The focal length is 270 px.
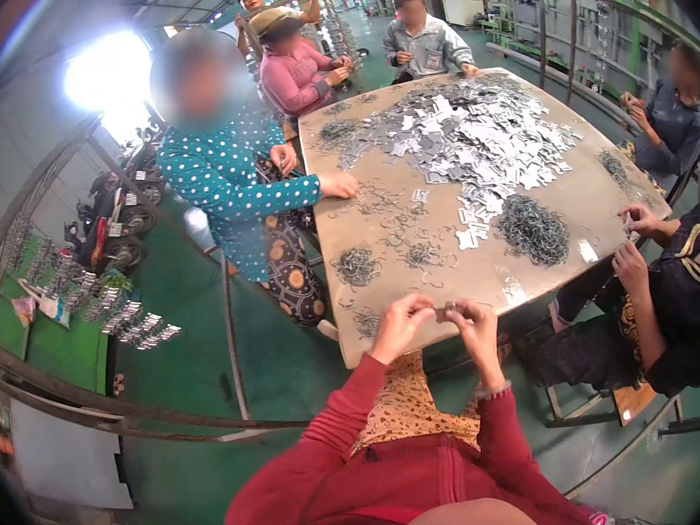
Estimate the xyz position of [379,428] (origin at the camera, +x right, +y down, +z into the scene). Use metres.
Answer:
(0.057, 0.343, 0.478)

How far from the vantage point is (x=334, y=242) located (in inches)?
27.87

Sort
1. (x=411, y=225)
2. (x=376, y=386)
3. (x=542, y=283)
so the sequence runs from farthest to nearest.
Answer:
(x=411, y=225) → (x=542, y=283) → (x=376, y=386)

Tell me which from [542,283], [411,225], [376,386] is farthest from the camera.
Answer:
[411,225]

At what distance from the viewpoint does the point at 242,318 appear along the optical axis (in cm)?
160.9

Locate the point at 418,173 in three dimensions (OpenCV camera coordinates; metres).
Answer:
(0.202, -0.263, 0.747)

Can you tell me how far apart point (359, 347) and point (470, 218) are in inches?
16.10

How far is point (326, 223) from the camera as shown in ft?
2.488

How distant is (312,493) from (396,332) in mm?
268

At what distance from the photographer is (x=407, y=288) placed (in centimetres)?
58.0

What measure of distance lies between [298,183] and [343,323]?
386mm

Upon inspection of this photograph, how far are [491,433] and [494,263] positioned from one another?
1.202 ft

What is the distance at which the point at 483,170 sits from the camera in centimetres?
66.2

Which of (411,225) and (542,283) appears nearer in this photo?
(542,283)

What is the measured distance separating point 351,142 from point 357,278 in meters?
0.571

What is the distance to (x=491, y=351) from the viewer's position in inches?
14.09

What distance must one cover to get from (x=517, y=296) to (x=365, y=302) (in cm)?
33.8

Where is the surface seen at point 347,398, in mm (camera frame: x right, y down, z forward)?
(-6, 208, 374)

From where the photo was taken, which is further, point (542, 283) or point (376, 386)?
point (542, 283)

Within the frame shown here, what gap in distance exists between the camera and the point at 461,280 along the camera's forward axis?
1.796 ft

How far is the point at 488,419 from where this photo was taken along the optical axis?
1.061ft

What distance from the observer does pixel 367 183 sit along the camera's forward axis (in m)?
0.789
